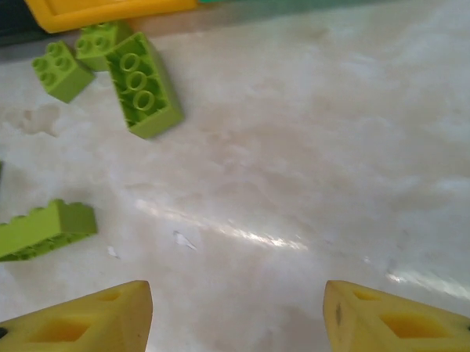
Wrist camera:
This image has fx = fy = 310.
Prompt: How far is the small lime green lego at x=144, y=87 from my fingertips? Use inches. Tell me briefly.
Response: 6.0 in from the fingertips.

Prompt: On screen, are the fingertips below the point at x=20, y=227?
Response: Yes.

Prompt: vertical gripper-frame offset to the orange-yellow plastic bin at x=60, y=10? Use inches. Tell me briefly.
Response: Offset is 3.4 in up.

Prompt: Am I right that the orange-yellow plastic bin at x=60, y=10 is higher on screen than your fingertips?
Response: Yes.

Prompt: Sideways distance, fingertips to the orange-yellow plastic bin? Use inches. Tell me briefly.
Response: I'd say 4.7 in left.

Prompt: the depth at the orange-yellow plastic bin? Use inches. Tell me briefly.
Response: 8.2 in.

